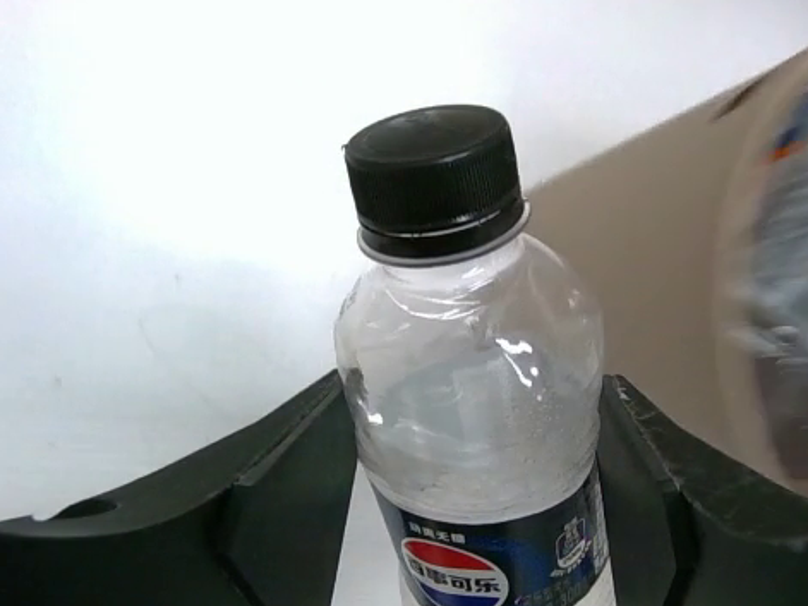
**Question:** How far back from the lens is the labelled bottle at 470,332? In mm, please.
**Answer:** 122 mm.

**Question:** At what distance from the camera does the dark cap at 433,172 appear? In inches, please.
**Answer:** 4.2 in.

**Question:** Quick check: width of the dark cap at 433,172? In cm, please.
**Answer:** 2.8 cm.

